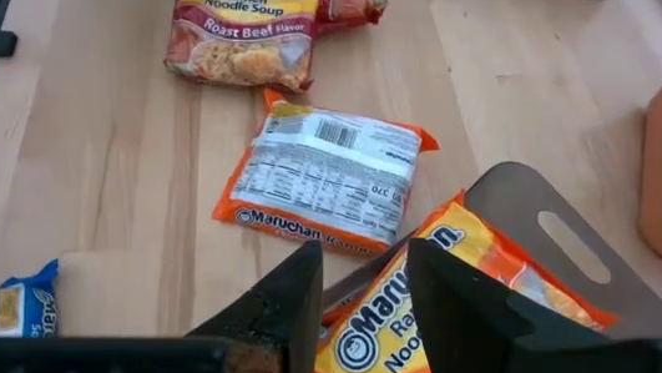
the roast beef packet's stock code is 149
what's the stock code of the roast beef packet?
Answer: it's 149
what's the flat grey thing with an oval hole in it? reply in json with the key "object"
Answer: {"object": "cutting board"}
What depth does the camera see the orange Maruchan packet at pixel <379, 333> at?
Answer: 219 mm.
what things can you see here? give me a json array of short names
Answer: ["noodle packets", "grey cutting board", "wooden table", "black gripper fingers"]
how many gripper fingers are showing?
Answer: two fingers
